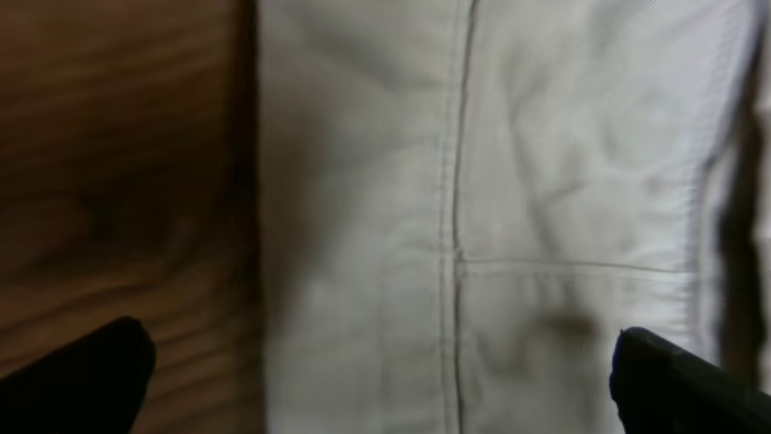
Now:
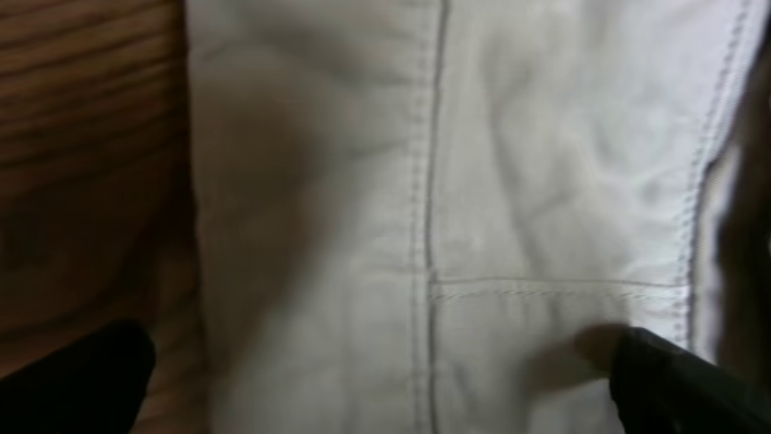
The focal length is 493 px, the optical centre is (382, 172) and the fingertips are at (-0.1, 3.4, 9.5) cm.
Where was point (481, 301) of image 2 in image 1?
[500, 279]
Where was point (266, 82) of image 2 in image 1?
[317, 89]
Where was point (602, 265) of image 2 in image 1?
[609, 250]
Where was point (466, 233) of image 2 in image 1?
[487, 218]
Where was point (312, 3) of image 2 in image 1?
[359, 21]
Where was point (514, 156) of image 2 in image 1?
[530, 151]
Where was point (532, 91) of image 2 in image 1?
[547, 94]
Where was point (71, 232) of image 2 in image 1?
[149, 212]
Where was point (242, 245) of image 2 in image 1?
[294, 225]
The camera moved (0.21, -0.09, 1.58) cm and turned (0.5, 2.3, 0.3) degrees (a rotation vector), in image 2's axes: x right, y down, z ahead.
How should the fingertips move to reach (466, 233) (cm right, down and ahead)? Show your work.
In image 1: (487, 218)
Lens distortion: small, but the point shifts too little to triangulate reliably
Estimated depth ≈ 10.1 cm
Right of the camera = (x - centre x) × depth / focal length = (466 - 382) × 10.1 / 493 = 1.7 cm
Down from the camera = (y - centre y) × depth / focal length = (233 - 172) × 10.1 / 493 = 1.2 cm
From the fingertips = (right, down, depth) - fingertips = (1.7, 1.2, 10.1) - (-0.1, 3.4, 9.5) = (1.8, -2.2, 0.6) cm
Would the fingertips close on that exact spot? maybe
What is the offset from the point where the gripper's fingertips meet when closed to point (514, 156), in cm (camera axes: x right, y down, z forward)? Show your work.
In image 1: (530, 151)
Lens distortion: small
Without the rotation = (530, 151) rotated by (-0.5, -2.3, -0.3) degrees = (509, 155)
Shift in x = 509 - 514 = -5 px, too small to triangulate
Estimated depth ≈ 10.0 cm
Right of the camera = (x - centre x) × depth / focal length = (514 - 382) × 10.0 / 493 = 2.7 cm
Down from the camera = (y - centre y) × depth / focal length = (156 - 172) × 10.0 / 493 = -0.3 cm
From the fingertips = (right, down, depth) - fingertips = (2.7, -0.3, 10.0) - (-0.1, 3.4, 9.5) = (2.8, -3.7, 0.5) cm
Would the fingertips close on that exact spot? no
